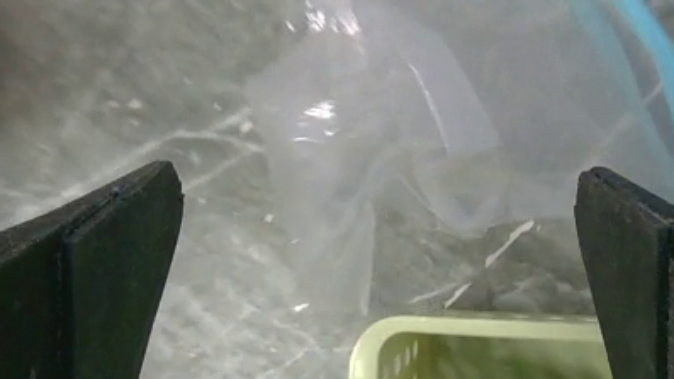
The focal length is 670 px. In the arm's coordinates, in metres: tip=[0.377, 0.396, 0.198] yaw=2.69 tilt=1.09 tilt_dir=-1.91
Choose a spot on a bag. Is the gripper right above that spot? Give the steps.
Bag: pixel (476, 60)
Where the gripper would land: (473, 202)
Gap right in the picture ~ 0.003 m
Gap up in the picture ~ 0.070 m
Picture right, in the arm's axes = (cos(yaw), sin(yaw)) = (cos(2.69), sin(2.69)) = (-0.900, 0.436)
Picture up, in the arm's axes = (-sin(yaw), cos(yaw)) = (-0.436, -0.900)
Move = gap right * picture right + gap up * picture up = 0.003 * (-0.900, 0.436) + 0.070 * (-0.436, -0.900) = (-0.033, -0.062) m
New position = tip + move = (0.377, 0.396) + (-0.033, -0.062) = (0.344, 0.334) m
Distance to move = sqrt((-0.033)**2 + (-0.062)**2) = 0.070 m
Lined up (within 0.02 m)? 0.070 >= 0.02, so no
